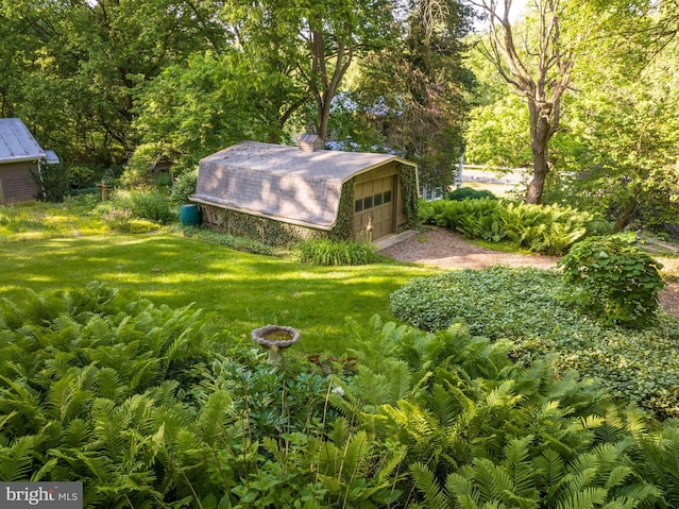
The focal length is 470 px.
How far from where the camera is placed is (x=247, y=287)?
10.7 m

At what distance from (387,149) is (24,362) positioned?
23.6 meters

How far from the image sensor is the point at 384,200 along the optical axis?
1656cm

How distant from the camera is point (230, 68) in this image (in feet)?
63.4

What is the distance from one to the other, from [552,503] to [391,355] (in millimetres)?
2413

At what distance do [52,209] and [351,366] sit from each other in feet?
64.0

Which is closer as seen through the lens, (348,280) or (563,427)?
(563,427)

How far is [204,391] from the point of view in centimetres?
468

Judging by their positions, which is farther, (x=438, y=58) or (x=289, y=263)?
(x=438, y=58)

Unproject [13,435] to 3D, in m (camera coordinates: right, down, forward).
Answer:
(-2.55, 1.41, 3.69)

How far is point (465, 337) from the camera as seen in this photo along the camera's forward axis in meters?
5.79

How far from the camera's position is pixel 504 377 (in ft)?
16.2

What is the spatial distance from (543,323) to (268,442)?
6172 millimetres

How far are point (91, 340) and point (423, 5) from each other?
19.2 metres

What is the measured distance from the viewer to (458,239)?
17.1 meters

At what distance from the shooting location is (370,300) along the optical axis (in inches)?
395

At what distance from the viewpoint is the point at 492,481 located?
3.22 metres

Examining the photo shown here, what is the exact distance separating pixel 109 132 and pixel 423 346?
27.6 metres

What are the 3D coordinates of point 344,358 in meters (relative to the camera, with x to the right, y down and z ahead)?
(0.06, 1.25, 5.64)

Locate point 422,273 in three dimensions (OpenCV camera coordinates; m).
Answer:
(2.09, 0.48, 11.86)

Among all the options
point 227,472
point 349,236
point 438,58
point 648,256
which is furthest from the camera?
point 438,58

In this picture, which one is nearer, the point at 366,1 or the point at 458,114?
the point at 366,1

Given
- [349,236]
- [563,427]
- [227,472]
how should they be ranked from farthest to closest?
[349,236]
[563,427]
[227,472]
